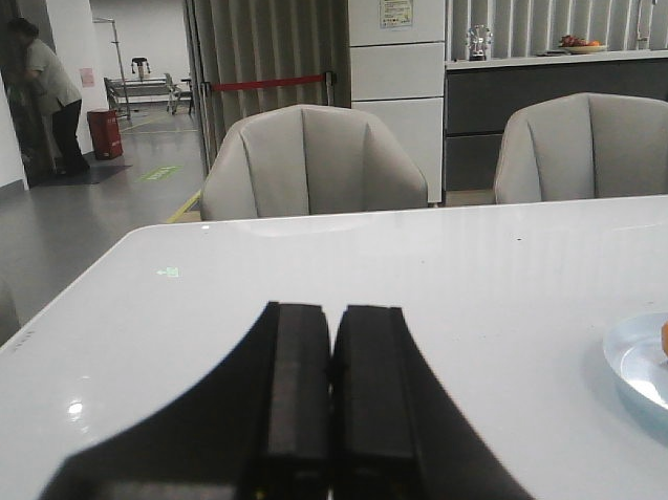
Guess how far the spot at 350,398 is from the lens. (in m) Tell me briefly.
It's about 0.084 m away.
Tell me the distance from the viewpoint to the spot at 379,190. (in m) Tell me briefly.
It's about 1.134 m away.
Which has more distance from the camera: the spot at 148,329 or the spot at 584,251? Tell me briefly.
It would be the spot at 584,251.
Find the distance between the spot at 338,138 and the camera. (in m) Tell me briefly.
The depth is 1.164 m.
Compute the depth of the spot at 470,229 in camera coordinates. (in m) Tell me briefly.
It's roughly 0.795 m from the lens.
